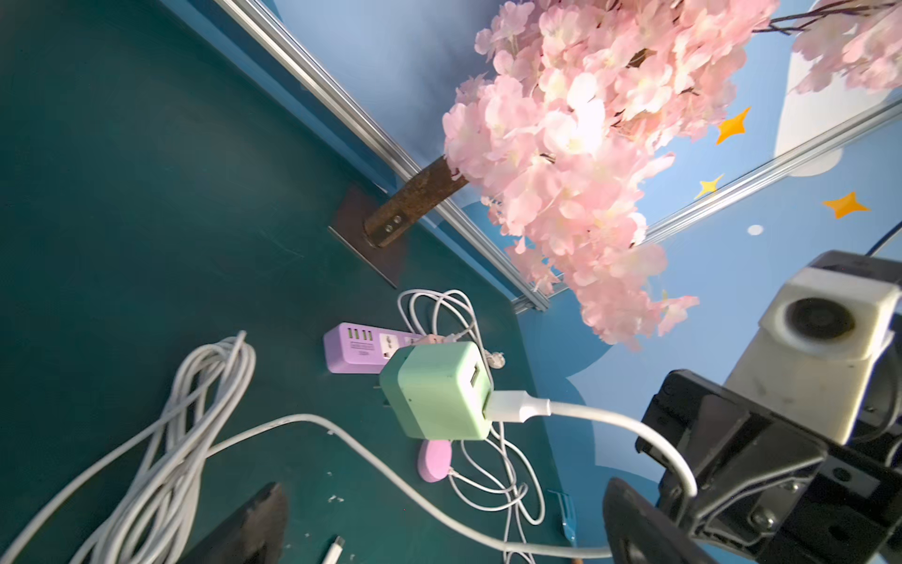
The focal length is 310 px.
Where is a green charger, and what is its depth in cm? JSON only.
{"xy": [433, 379], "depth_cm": 13.1}
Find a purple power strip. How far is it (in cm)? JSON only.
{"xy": [361, 347], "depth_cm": 36.9}
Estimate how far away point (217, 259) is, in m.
0.307
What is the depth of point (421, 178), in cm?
45.5
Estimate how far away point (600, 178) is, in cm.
19.3
